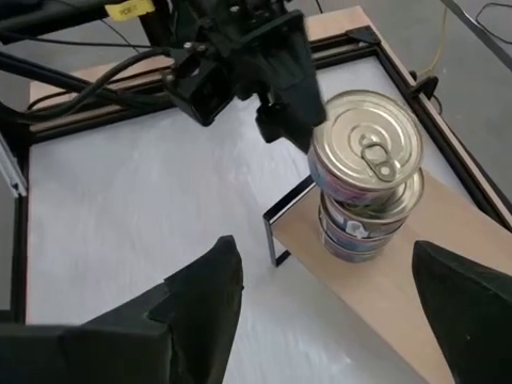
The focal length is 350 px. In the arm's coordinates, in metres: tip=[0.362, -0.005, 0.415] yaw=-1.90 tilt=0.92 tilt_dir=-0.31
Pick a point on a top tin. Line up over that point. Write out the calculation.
Top tin: at (366, 139)
Where the gripper would land: (316, 373)
Gap right in the picture ≈ 0.034 m
Gap up in the picture ≈ 0.121 m
Picture right, in the arm's axes = (cos(yaw), sin(yaw)) = (cos(-1.90), sin(-1.90)) = (-0.323, -0.946)
Picture up, in the arm's axes = (-sin(yaw), cos(yaw)) = (0.946, -0.323)
Move = gap right × picture right + gap up × picture up = 0.034 × (-0.323, -0.946) + 0.121 × (0.946, -0.323) = (0.103, -0.071) m
Goal = tip + move = (0.362, -0.005) + (0.103, -0.071) = (0.465, -0.076) m
Distance to move = √(0.103² + (-0.071)²) = 0.125 m
Lined up already (within 0.02 m)? 0.125 ≥ 0.02, so no
